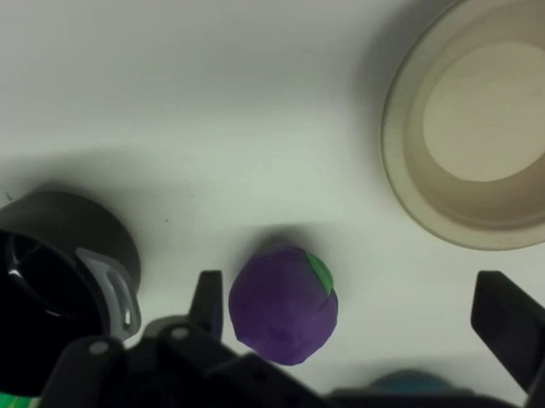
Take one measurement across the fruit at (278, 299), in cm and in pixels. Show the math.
Physical size ≈ 7.1 cm
Edge pixels: (239, 272), (330, 335)
Size in the image = sqrt((330 - 239)^2 + (335 - 272)^2) = 111 px
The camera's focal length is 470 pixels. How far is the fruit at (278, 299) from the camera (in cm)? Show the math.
Depth = focal length * physical size / size in the image = 470 * 7.1 / 111 = 30.1 cm
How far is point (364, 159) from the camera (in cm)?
31.4
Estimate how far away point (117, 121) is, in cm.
30.8
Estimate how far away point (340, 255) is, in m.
0.342
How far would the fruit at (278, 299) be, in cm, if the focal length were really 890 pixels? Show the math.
Depth = focal length * physical size / size in the image = 890 * 7.1 / 111 = 56.9 cm
